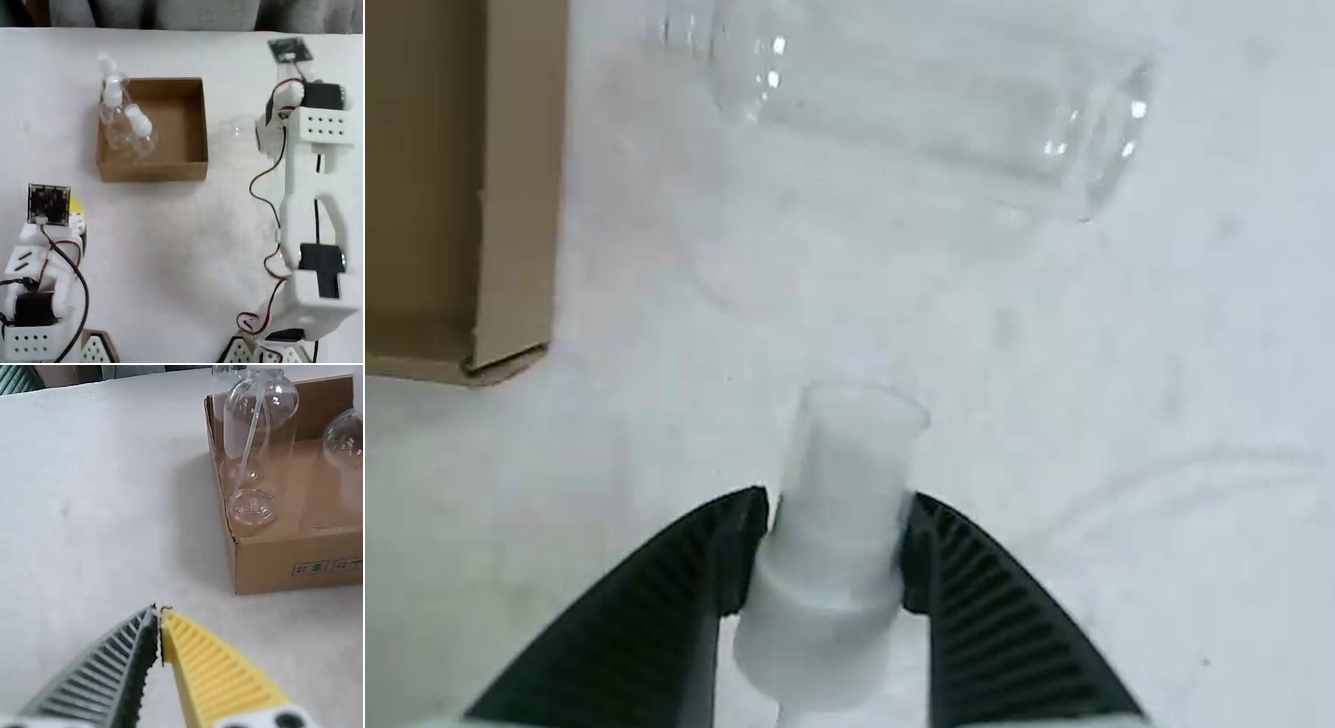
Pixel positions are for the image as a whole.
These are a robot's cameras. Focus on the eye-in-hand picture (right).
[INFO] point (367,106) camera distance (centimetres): 21.0
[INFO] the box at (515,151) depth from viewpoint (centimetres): 18.2
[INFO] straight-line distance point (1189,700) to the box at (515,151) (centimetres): 24.5
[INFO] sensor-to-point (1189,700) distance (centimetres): 24.8
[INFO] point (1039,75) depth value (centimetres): 20.9
